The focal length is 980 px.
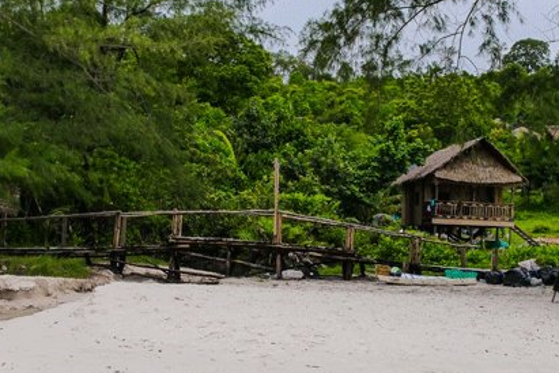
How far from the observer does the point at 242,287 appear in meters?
16.7

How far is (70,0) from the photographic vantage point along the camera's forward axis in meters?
19.7

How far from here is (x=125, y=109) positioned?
67.2 ft

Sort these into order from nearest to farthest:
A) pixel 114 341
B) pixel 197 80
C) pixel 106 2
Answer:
pixel 114 341 < pixel 106 2 < pixel 197 80

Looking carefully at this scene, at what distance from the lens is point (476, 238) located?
35.7 meters

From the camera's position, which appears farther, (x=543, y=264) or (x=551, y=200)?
(x=543, y=264)

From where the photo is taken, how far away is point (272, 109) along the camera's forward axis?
114 ft

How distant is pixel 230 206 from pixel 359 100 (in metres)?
19.3

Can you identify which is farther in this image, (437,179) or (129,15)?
(437,179)

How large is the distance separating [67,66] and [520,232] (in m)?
19.9

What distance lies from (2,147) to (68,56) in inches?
97.5

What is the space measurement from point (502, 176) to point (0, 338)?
28.5 m

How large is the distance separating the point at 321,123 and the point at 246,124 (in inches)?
367

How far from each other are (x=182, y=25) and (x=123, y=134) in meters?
2.96

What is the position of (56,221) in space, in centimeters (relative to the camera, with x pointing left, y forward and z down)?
(493, 2179, 77)

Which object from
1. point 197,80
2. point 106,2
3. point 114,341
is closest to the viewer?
point 114,341

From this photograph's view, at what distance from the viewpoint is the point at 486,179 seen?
3612 cm

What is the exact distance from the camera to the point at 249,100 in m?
35.3

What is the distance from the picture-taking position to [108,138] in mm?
20466

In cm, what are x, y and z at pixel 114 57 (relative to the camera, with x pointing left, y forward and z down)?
(338, 2033, -264)

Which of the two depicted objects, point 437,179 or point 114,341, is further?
point 437,179

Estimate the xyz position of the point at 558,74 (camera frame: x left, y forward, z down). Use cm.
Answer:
(-506, 1776, -204)

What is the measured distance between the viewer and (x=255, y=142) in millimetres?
32618
